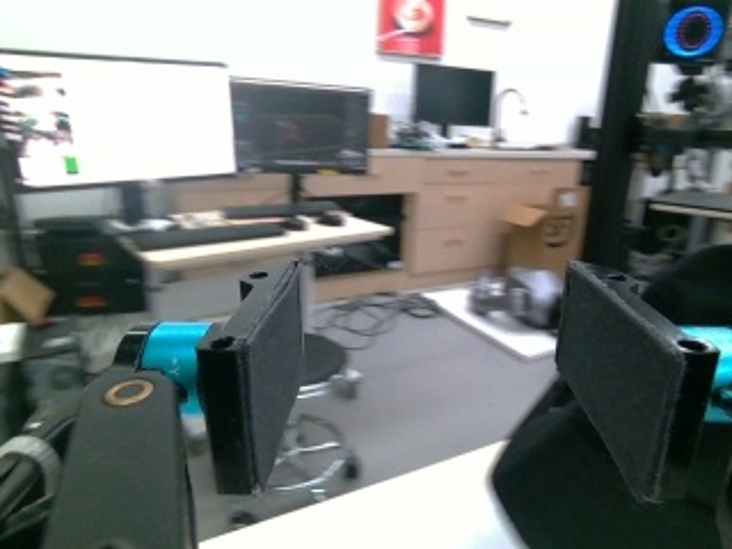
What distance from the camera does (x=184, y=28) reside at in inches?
104.15

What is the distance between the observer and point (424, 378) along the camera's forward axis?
2087 millimetres

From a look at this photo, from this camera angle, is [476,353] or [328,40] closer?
[476,353]

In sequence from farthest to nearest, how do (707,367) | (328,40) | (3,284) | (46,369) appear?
(328,40)
(3,284)
(46,369)
(707,367)

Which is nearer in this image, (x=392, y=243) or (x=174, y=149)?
(x=174, y=149)

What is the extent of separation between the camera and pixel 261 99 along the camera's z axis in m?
1.77

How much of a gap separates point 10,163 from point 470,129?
2.79 metres

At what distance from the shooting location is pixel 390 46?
3199 mm

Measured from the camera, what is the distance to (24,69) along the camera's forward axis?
130.9cm

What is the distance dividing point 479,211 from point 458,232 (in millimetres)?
192

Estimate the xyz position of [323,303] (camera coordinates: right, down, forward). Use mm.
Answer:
(-240, 165, 2884)

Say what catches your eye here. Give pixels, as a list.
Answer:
- hat [598,470]

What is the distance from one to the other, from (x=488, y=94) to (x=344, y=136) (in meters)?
1.88

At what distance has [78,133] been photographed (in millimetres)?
1412

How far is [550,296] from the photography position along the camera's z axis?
2352mm

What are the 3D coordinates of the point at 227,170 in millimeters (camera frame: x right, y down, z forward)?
(-473, -358, 1722)

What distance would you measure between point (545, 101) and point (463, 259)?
1.47 meters

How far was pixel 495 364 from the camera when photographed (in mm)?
2208
